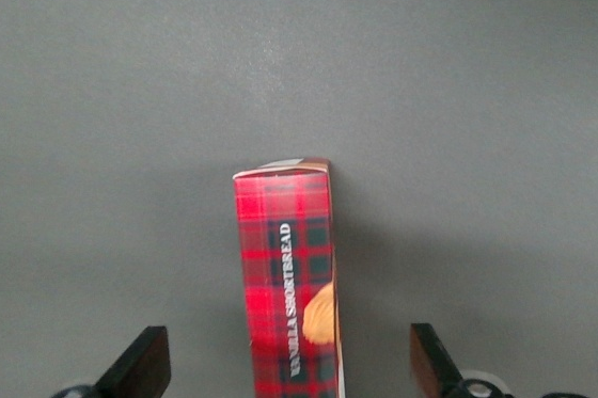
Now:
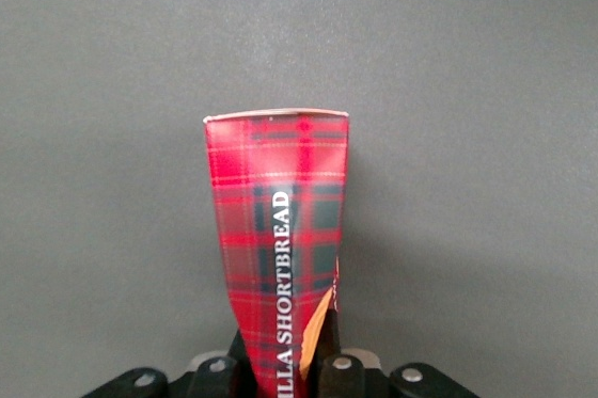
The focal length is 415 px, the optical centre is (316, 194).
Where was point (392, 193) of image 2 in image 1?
[373, 206]
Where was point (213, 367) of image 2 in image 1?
on the gripper
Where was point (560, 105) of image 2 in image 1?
[505, 125]
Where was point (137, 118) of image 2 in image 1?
[164, 159]
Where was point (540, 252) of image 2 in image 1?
[497, 245]
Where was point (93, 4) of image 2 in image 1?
[122, 71]
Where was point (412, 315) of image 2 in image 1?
[396, 302]
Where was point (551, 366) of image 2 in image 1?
[512, 336]
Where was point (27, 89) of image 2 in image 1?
[75, 141]
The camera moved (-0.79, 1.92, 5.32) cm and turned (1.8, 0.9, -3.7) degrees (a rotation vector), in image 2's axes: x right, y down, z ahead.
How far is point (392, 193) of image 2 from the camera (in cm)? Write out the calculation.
Match in image 1: (373, 206)
Lens distortion: small
With the camera's turn undone = (373, 206) rotated by (-1.8, -0.9, 3.7) degrees = (365, 222)
Parallax in y = 222 - 193 = 29 px
Pixels from centre = 222 - 194 = 28 px
Depth = (focal length * move down - pixels from centre * move ahead) / parallax = (415 * 1.92 - 28 * 5.32) / 29 = (796.8 - 148.96) / 29 = 647.84 / 29 = 22.3 cm
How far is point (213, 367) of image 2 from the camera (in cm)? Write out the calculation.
Match in image 1: it moves with the camera, so can't triangulate
Depth by eye ≈ 11.5 cm
